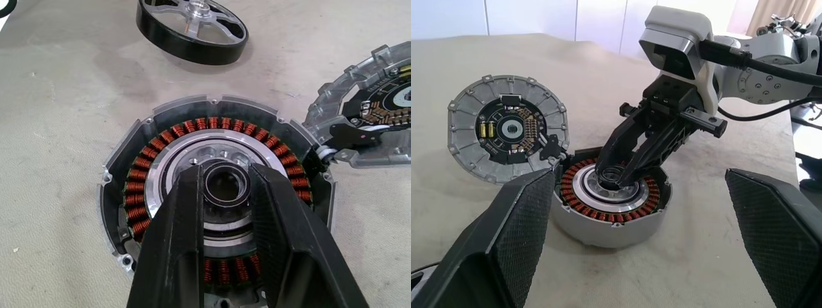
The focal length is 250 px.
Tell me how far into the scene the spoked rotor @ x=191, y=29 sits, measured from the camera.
6.9 inches or so.
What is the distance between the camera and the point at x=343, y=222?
4.7 inches or so.
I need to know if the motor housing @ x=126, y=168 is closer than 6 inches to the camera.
Yes.
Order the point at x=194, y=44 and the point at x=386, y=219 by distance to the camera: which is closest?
the point at x=386, y=219
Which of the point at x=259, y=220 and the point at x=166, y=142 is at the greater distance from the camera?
The point at x=166, y=142 is further away.
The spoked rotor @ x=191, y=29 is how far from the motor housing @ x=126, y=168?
I get 4.5 inches.
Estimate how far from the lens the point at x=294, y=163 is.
Its depth is about 4.2 inches.
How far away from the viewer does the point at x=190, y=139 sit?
Estimated at 4.5 inches.
